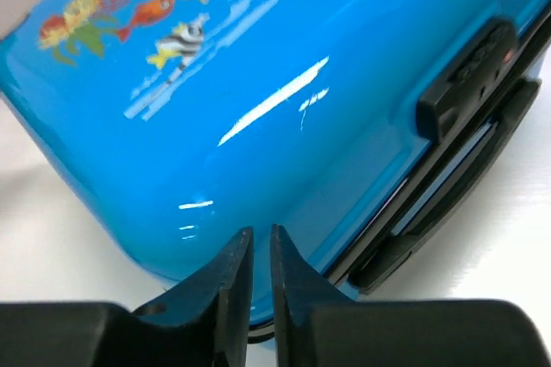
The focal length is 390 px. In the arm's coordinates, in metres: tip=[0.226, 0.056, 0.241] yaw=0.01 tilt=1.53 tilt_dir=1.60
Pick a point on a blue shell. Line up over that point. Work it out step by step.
Blue shell: at (255, 75)
Spot straight below the gripper: (362, 365)
Offset right in the image ≈ -0.003 m
Offset up in the image ≈ 0.092 m
Image right, in the arm's axes = (cos(yaw), sin(yaw)) = (cos(0.01), sin(0.01)) = (1.000, 0.010)
Image up, in the arm's axes = (-sin(yaw), cos(yaw)) = (-0.010, 1.000)
Move = offset right × image right + offset up × image up = -0.003 × (1.000, 0.010) + 0.092 × (-0.010, 1.000) = (-0.004, 0.092) m
New position = tip + move = (0.226, 0.056) + (-0.004, 0.092) = (0.222, 0.148) m
Distance to move = √((-0.004)² + 0.092²) = 0.092 m
Lined up to begin with (within 0.02 m)? 0.092 ≥ 0.02, so no
